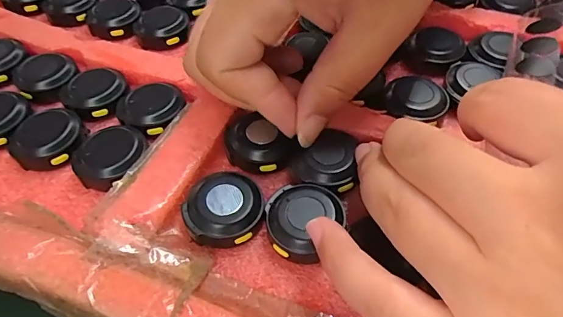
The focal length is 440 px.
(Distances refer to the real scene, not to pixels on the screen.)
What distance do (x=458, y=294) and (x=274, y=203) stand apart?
3.11 inches

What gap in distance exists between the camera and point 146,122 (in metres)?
0.197

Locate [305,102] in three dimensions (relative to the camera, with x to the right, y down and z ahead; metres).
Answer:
(0.009, -0.022, 0.169)

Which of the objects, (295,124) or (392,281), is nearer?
(392,281)

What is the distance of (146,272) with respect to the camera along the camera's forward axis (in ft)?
0.495

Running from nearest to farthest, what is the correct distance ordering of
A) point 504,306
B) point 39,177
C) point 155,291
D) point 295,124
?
point 504,306, point 155,291, point 295,124, point 39,177

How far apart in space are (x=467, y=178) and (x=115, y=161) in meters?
0.137

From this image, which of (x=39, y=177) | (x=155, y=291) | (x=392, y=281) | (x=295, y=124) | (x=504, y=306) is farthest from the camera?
(x=39, y=177)

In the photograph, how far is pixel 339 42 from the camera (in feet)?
0.526

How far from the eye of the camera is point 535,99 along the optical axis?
0.364 feet

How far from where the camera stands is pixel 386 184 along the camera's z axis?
135 millimetres

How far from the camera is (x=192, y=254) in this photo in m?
0.164

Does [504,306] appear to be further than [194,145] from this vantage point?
No

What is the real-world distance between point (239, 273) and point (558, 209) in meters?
0.107

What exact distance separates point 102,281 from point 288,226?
66 mm

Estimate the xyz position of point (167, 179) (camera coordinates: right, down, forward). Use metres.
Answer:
(-0.046, 0.008, 0.177)

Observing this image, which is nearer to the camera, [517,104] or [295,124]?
[517,104]

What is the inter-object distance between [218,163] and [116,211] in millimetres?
47

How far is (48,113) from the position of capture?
0.202m

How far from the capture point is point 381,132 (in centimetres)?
18.7

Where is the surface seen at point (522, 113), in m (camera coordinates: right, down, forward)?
(0.062, -0.012, 0.111)

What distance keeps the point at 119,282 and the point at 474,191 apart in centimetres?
11.5

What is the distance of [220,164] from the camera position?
0.194 metres
